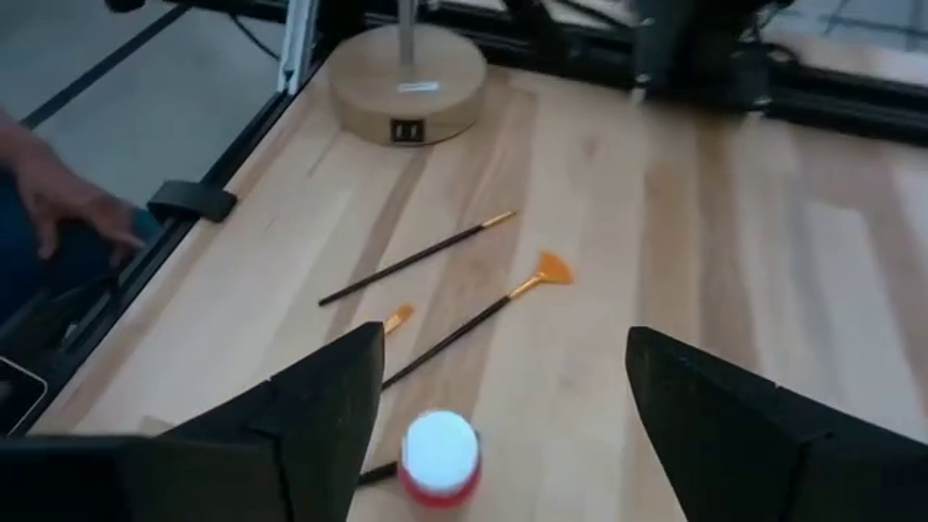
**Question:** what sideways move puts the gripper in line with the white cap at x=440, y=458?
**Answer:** 19mm left

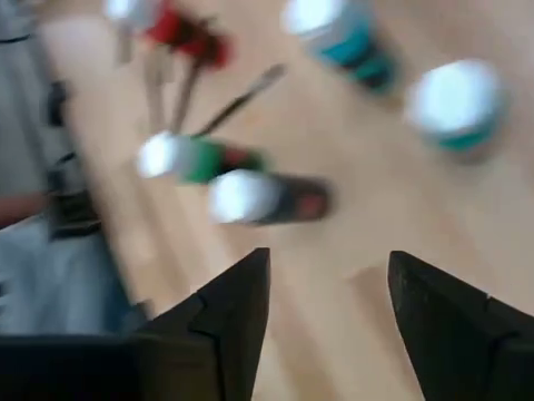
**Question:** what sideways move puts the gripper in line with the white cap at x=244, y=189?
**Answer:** 38mm left

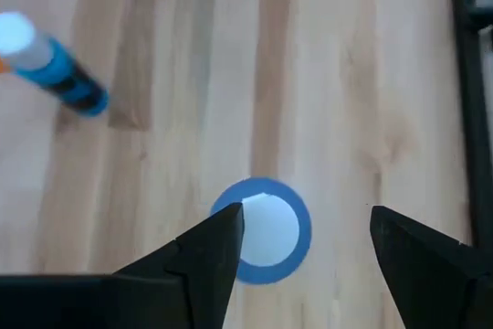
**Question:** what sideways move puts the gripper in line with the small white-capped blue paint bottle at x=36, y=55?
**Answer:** 162mm left

